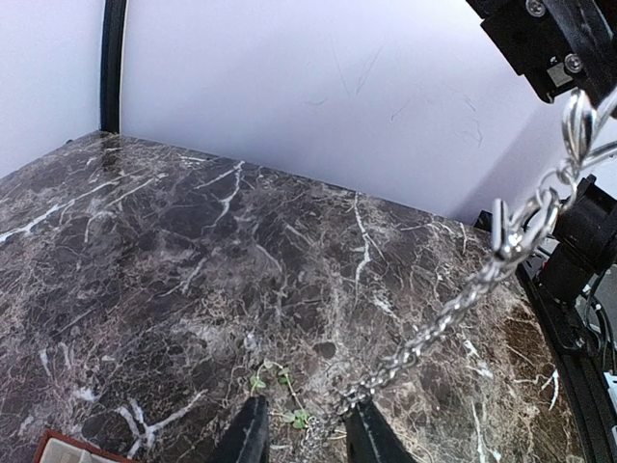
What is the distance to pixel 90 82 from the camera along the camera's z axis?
1.567 feet

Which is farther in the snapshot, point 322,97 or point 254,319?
point 322,97

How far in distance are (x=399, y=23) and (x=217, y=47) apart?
0.289m

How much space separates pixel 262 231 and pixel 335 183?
0.242 meters

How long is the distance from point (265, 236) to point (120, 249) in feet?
0.474

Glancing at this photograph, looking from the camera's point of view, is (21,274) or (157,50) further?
(157,50)

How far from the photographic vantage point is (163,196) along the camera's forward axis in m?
0.361

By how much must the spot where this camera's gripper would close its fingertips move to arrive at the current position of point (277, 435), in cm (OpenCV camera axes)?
(-1.6, 6.6, 7.8)

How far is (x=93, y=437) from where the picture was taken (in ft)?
0.452

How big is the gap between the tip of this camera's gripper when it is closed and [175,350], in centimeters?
14.4

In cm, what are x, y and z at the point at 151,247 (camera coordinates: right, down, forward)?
(-13.8, 1.3, 28.6)

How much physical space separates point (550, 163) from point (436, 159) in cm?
21.7

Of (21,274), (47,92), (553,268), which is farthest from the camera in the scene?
(47,92)

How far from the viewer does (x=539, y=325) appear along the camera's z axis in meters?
0.293

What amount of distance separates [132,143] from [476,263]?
0.534 m

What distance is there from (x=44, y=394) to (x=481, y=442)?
0.962 ft

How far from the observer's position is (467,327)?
0.906ft

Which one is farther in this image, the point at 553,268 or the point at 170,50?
the point at 170,50

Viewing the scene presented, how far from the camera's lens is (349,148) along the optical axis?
51.5 cm

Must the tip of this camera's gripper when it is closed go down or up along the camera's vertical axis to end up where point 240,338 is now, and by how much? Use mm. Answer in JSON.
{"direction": "down", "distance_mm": 21}

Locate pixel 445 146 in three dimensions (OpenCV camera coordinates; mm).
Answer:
(231, -138, 478)

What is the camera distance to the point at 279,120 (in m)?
0.516

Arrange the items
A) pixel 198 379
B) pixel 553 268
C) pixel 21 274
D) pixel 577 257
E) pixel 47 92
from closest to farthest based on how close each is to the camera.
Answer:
pixel 198 379 → pixel 21 274 → pixel 577 257 → pixel 553 268 → pixel 47 92

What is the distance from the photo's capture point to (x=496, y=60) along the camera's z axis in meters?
0.390

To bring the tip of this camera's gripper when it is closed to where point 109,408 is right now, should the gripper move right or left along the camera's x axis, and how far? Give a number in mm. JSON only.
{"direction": "left", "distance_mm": 117}

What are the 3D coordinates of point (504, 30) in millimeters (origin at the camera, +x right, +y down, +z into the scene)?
(73, -72, 87)

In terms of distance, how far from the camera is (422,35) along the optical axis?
40.1 centimetres
